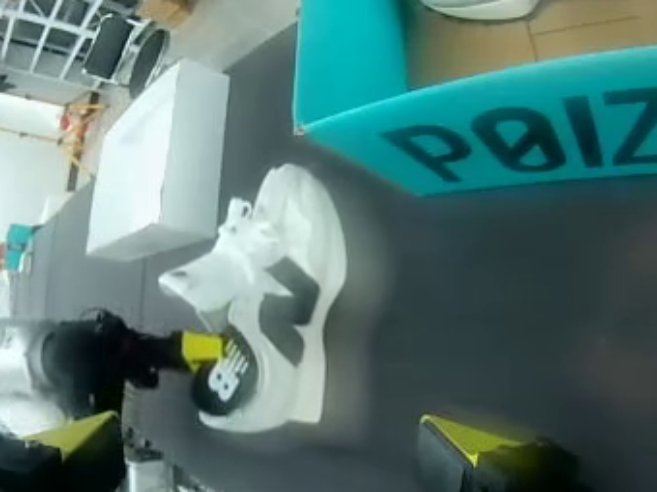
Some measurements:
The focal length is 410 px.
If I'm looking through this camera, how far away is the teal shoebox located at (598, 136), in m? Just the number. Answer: 0.204
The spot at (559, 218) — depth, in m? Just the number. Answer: 0.286
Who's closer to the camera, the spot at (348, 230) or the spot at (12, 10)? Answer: spot at (348, 230)
